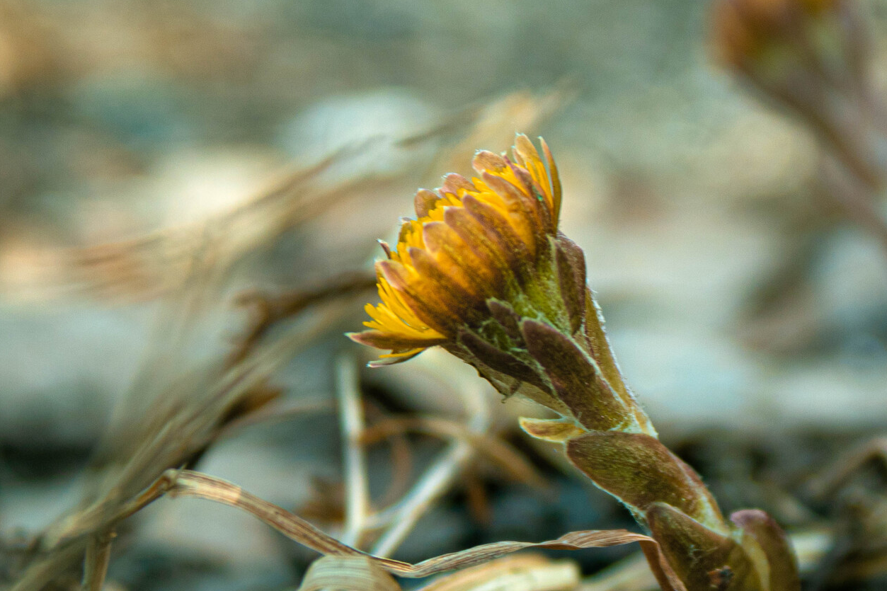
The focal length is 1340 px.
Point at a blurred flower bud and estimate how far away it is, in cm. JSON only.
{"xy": [791, 25], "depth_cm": 16.3}
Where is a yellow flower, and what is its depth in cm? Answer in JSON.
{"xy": [468, 254], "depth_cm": 8.9}
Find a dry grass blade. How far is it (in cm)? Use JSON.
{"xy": [490, 553], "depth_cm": 9.5}
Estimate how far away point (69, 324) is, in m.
0.196
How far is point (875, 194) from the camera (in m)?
0.165
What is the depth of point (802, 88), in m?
0.167
